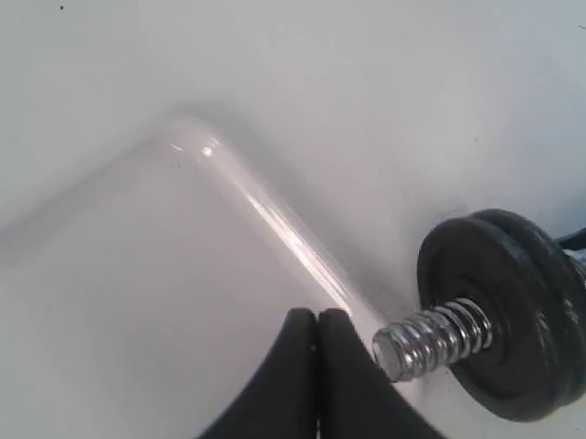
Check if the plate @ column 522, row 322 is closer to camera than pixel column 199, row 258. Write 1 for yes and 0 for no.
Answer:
1
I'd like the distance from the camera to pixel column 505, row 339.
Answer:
19.4 cm.
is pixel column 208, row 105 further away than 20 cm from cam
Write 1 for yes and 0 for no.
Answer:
1
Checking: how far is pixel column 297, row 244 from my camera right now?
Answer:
27.6 cm.
